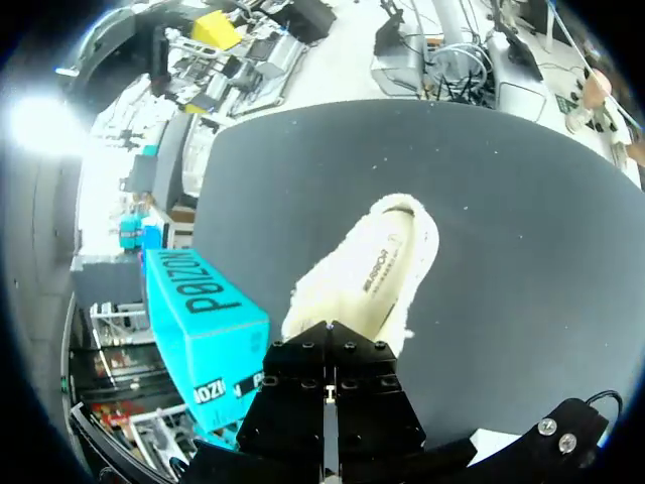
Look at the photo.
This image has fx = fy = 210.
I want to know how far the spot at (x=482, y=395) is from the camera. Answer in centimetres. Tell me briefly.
The depth of the spot at (x=482, y=395) is 15.5 centimetres.
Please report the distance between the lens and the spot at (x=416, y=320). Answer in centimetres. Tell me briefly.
The distance from the camera to the spot at (x=416, y=320) is 21.4 centimetres.
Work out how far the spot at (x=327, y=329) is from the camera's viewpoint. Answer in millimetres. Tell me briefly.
The spot at (x=327, y=329) sits 106 millimetres from the camera.
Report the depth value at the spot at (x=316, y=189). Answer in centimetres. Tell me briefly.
The spot at (x=316, y=189) sits 29.2 centimetres from the camera.
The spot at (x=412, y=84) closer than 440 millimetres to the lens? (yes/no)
No
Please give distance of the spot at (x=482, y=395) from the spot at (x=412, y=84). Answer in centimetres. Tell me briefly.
Measured point to point, the spot at (x=482, y=395) and the spot at (x=412, y=84) are 107.7 centimetres apart.
